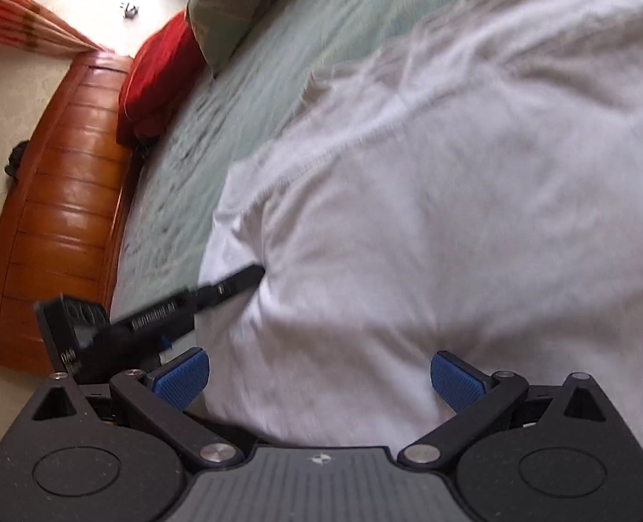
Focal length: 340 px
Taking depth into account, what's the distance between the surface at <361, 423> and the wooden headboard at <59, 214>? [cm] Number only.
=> 138
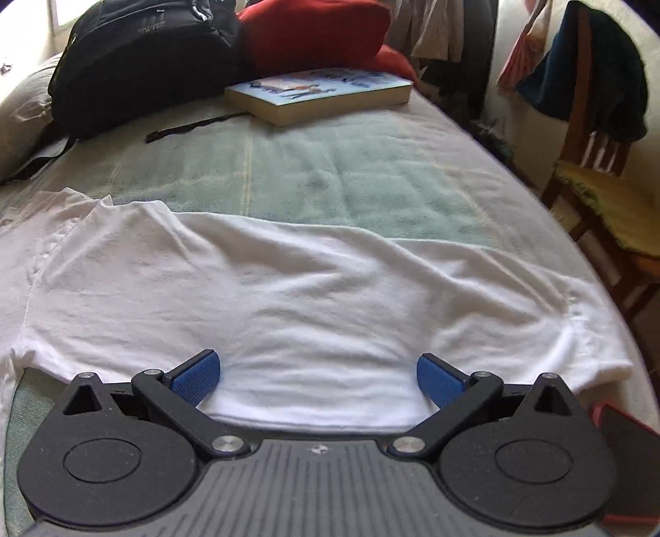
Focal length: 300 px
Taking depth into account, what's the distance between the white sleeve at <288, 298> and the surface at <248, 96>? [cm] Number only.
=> 35
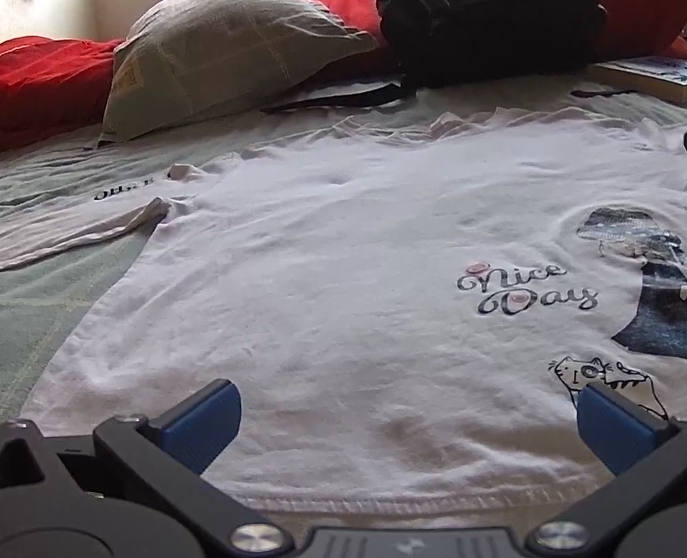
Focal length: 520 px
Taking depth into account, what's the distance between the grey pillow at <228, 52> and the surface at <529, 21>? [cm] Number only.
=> 46
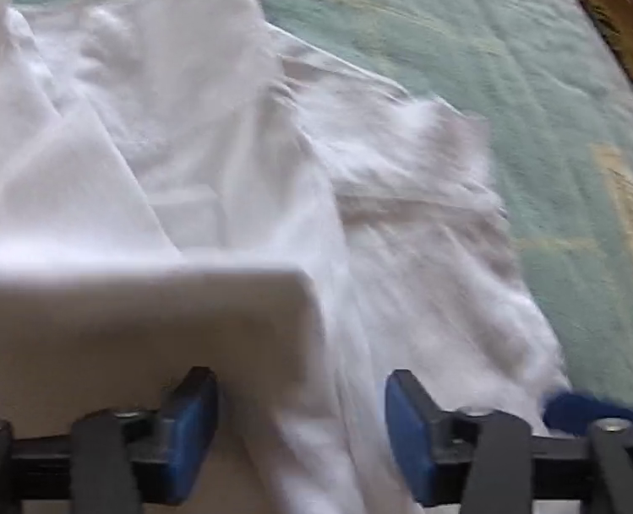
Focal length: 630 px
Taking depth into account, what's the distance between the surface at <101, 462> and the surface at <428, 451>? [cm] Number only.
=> 5
